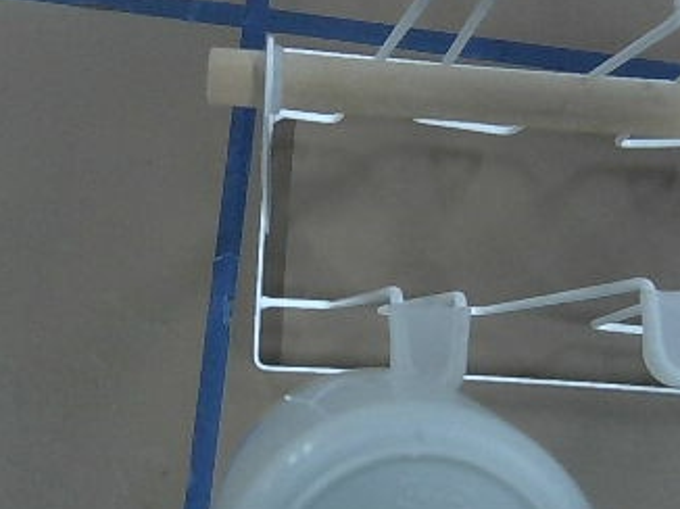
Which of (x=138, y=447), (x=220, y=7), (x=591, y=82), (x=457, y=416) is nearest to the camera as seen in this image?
(x=457, y=416)

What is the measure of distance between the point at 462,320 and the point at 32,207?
219 mm

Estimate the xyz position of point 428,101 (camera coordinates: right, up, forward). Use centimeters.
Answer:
(2.1, 3.6, 23.2)

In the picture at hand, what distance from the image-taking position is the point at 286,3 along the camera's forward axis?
41.4 centimetres

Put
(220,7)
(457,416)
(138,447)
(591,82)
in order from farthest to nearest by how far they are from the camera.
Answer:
(220,7) → (138,447) → (591,82) → (457,416)

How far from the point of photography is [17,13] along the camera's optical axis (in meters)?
0.406

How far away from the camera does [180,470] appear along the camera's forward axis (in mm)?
382

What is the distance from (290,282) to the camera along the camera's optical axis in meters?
0.394

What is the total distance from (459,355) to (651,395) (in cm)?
18.4

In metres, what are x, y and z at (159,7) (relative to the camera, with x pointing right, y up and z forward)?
(-0.075, 0.103, 0.410)

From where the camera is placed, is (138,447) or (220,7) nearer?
(138,447)

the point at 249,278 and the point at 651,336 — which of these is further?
the point at 249,278

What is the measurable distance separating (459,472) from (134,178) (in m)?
0.288

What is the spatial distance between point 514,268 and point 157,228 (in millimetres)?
147

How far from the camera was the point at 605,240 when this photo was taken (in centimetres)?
40.4

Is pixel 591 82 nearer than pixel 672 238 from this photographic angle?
Yes

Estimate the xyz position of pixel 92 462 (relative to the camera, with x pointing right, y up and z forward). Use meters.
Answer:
(-0.098, -0.082, 0.381)

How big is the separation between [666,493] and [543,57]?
188 millimetres

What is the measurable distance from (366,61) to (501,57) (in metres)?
0.196

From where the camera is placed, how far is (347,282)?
0.395 meters

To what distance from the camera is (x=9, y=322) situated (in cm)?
38.7

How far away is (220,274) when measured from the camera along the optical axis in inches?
15.51

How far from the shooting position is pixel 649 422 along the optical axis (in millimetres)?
395
